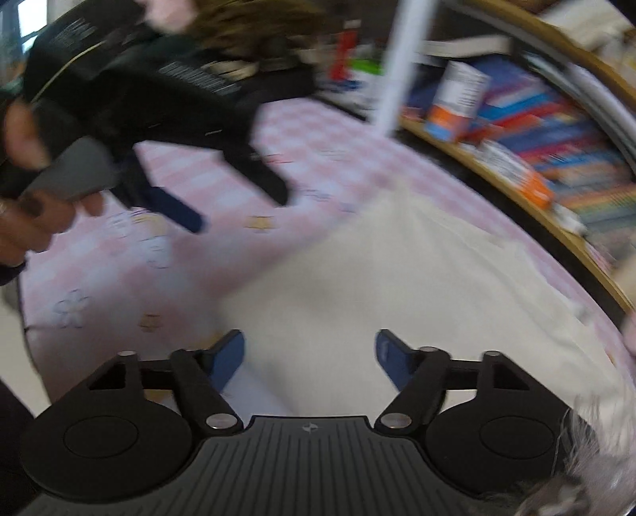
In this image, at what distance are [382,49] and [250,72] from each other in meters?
0.308

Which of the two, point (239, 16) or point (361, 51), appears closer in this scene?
point (239, 16)

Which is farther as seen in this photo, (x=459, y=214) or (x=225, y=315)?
(x=459, y=214)

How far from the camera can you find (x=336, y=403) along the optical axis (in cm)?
20.7

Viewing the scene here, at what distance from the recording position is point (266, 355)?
225 mm

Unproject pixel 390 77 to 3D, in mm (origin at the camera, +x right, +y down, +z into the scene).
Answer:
(142, -318, 418)

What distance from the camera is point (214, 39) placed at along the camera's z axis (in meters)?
0.429

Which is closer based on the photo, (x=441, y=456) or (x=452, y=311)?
(x=441, y=456)

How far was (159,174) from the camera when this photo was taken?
349 mm

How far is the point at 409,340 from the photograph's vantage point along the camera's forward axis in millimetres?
253

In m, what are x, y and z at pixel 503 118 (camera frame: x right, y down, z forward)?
(0.347, -0.258, 0.392)

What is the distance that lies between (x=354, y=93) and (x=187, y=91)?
0.553 m

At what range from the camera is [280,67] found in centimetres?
49.6

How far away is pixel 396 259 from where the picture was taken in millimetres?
317

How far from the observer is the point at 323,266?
294mm

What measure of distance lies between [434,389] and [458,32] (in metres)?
0.599

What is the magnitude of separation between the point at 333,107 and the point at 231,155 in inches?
22.34

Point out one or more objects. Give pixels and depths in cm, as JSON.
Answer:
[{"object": "white post", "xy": [401, 63], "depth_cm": 39.0}]
